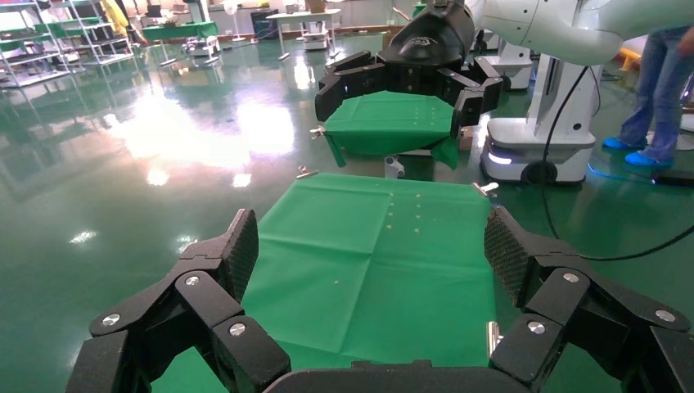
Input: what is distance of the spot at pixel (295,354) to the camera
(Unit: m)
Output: Around 0.60 meters
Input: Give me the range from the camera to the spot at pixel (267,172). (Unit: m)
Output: Around 2.16 meters
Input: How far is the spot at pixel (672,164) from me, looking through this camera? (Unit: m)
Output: Around 1.99 meters
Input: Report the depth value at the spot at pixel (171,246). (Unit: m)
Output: Around 1.59 meters
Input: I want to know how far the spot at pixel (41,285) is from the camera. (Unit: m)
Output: Around 1.39 meters
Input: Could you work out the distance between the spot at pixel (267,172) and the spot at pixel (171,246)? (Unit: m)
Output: Around 0.75 meters
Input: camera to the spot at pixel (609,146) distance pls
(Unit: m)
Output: Around 2.23 meters
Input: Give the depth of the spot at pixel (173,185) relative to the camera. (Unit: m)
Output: Around 2.04 meters
